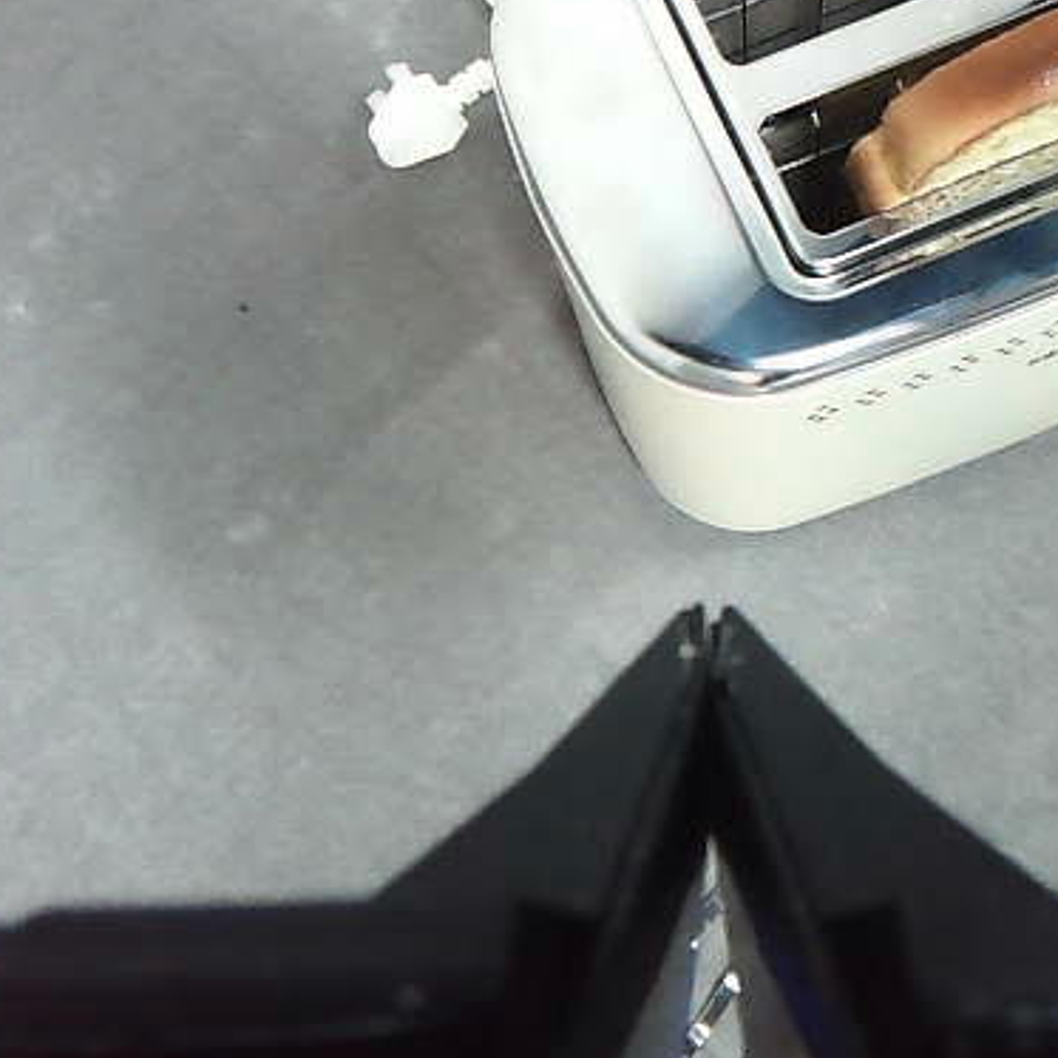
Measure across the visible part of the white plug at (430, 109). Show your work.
True span ~ 3.3 cm
Edge pixels: (429, 73), (432, 156)
Apparent span = sqrt((432 - 429)**2 + (156 - 73)**2) = 83 px
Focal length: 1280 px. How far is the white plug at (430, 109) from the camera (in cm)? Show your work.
Distance = focal length * true span / apparent span = 1280 * 3.3 / 83 = 50.9 cm
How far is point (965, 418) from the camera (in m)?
0.402
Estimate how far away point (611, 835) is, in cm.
8.6
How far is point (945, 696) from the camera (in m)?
0.458
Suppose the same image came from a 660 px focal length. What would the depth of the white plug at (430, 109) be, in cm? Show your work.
Distance = focal length * true span / apparent span = 660 * 3.3 / 83 = 26.2 cm
